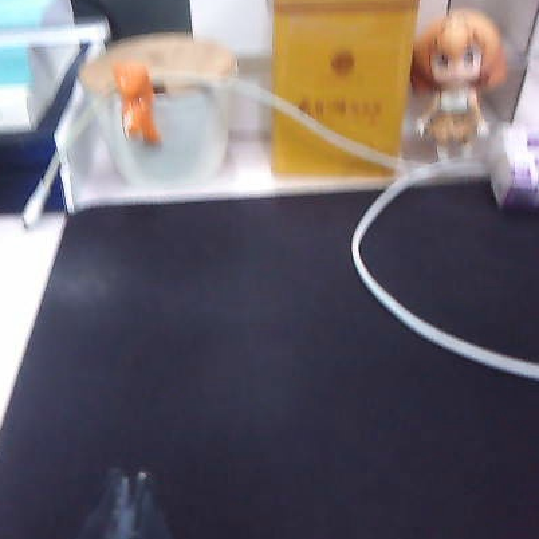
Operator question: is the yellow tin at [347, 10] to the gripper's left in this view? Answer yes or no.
No

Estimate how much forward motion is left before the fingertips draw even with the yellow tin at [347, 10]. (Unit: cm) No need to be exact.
Still 31 cm.

